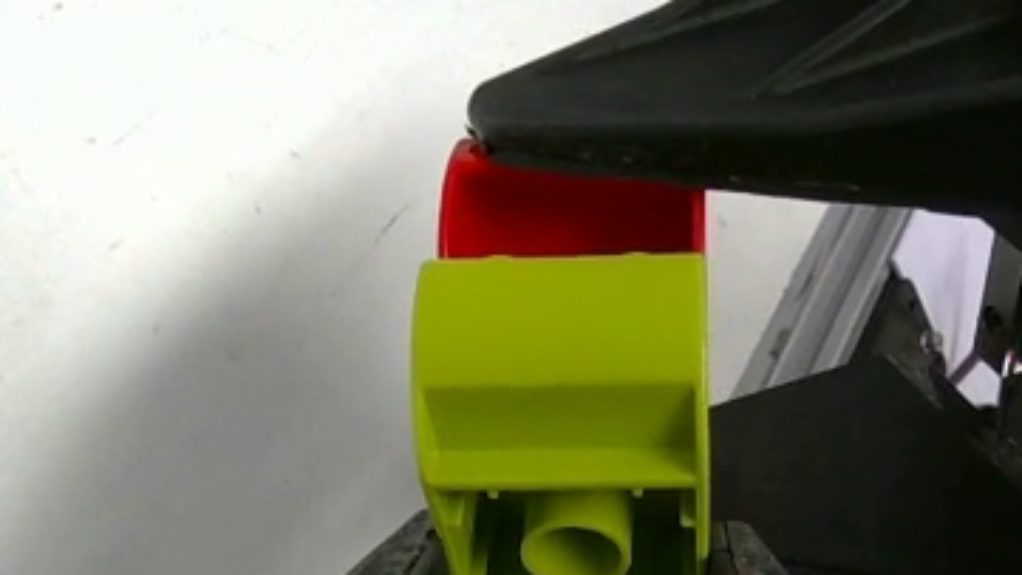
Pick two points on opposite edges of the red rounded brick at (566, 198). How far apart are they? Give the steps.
Physical size: about 3.4 cm
Opposite edges: (440, 198), (703, 198)
Size in the image = 703 - 440 = 263 px
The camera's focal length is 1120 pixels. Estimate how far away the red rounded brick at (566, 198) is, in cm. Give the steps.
Distance = focal length * physical size / size in the image = 1120 * 3.4 / 263 = 14.5 cm
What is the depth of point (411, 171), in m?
0.315
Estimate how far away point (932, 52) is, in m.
0.132
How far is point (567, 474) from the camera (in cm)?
12.2
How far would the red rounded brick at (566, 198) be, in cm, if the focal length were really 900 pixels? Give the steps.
Distance = focal length * physical size / size in the image = 900 * 3.4 / 263 = 11.6 cm
